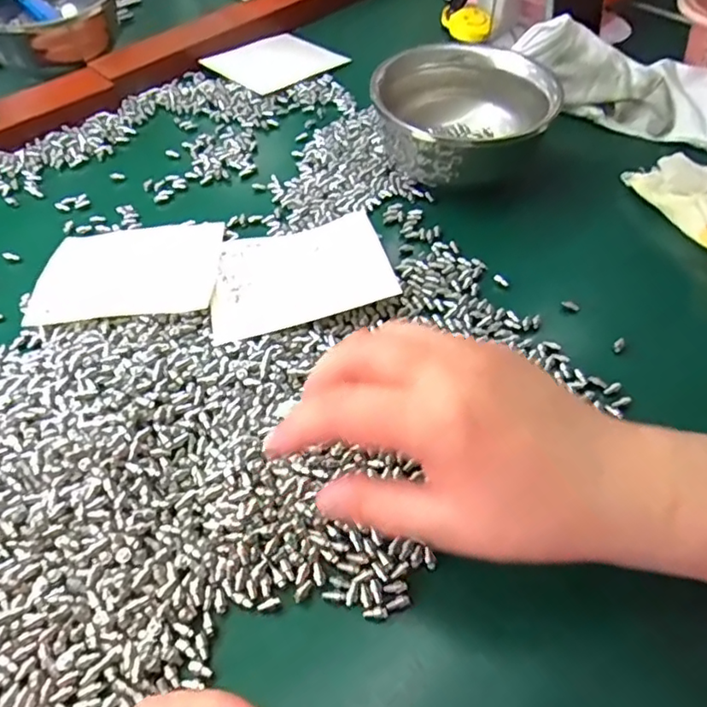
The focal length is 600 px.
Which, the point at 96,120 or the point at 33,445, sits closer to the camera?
the point at 33,445

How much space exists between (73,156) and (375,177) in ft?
0.772

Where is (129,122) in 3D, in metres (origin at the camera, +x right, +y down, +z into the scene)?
(-0.184, -0.190, 0.489)

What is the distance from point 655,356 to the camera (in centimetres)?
46.8

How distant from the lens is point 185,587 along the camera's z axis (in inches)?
10.02

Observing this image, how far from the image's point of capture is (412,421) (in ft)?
0.668

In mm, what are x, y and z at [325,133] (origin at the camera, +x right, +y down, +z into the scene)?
(-22, -175, 476)

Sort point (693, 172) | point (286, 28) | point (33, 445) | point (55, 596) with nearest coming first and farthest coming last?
point (55, 596) → point (33, 445) → point (693, 172) → point (286, 28)

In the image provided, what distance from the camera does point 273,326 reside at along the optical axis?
34.3cm

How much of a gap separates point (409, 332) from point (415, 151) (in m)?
0.207

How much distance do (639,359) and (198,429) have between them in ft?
1.176

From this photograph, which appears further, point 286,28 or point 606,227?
point 286,28

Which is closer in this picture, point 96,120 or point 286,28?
point 96,120

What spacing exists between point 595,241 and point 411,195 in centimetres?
15.4

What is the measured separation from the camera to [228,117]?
1.635 ft

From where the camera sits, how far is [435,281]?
37.4 cm

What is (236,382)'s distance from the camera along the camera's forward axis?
319 millimetres

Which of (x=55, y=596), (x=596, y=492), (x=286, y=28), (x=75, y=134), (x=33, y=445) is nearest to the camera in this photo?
(x=596, y=492)

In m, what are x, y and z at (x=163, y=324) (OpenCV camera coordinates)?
(-0.111, -0.017, 0.347)

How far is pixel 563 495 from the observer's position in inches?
8.01

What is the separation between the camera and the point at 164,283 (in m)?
0.370

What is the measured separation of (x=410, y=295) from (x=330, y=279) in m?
0.050

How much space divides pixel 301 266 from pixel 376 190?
0.328ft
